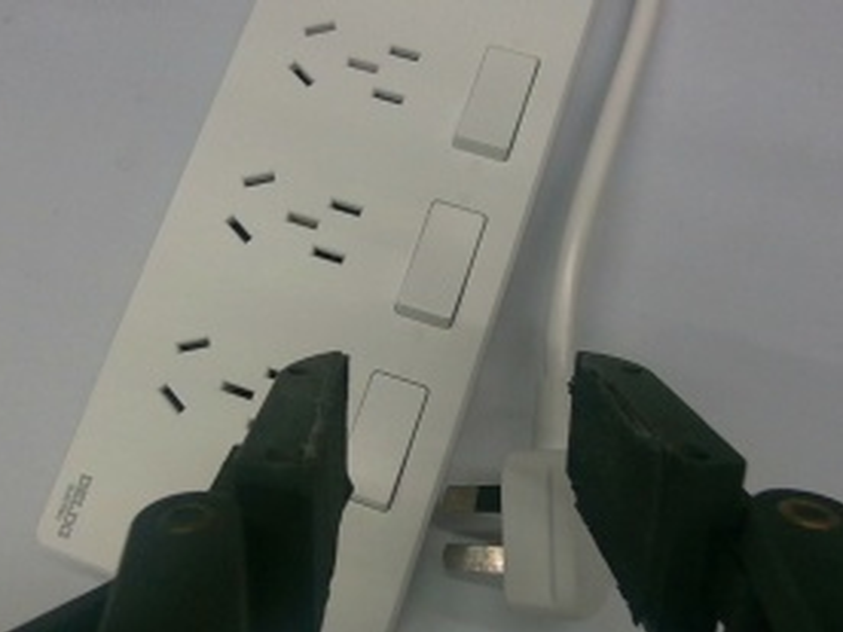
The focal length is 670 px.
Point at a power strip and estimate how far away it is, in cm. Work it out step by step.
Pixel: (337, 242)
Edges: (170, 214), (484, 340)
Span in the image = √((484 - 170)² + (340 - 214)²) = 338 px
Actual span ≈ 8.4 cm
Distance = focal length · actual span / span in the image = 670 · 8.4 / 338 = 16.7 cm
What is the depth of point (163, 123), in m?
0.197
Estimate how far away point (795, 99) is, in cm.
18.5
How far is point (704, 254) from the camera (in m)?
0.179
